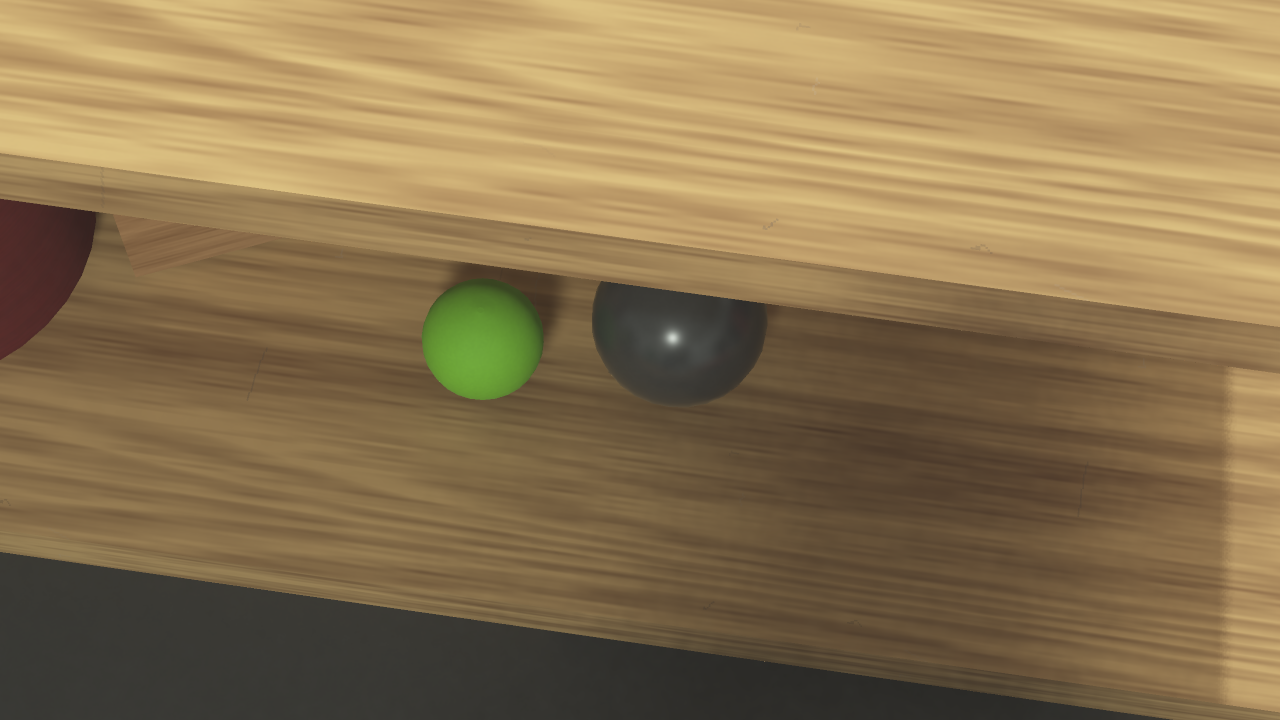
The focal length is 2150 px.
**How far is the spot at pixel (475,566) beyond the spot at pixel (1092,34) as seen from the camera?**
About 13.1 cm.

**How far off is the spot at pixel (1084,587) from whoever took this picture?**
About 48.2 cm.

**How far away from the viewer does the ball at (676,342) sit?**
About 46.8 cm.

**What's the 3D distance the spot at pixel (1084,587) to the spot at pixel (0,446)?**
About 24.7 cm.

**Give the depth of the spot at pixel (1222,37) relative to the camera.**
About 34.9 cm.

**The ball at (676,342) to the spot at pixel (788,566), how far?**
About 5.8 cm.

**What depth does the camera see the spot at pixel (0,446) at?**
About 49.0 cm.

